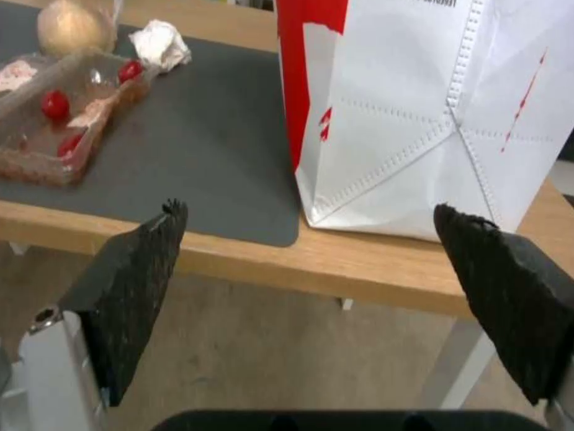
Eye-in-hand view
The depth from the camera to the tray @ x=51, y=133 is 32.5 cm.
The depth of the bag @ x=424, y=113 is 23.9 cm.
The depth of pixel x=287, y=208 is 30.4 cm.
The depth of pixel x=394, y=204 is 27.6 cm.
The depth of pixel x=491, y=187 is 26.4 cm.
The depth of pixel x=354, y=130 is 24.7 cm.
